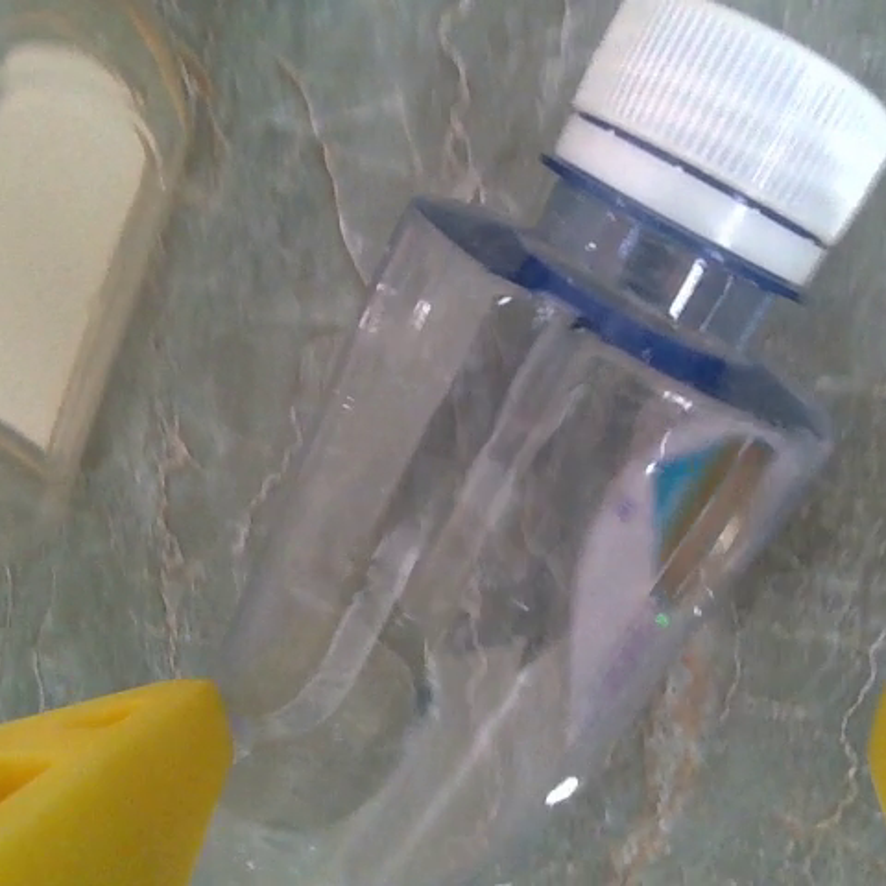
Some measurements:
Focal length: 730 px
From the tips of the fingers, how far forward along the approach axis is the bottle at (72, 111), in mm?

71

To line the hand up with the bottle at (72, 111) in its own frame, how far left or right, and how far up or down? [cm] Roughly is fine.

left by 9, up by 7

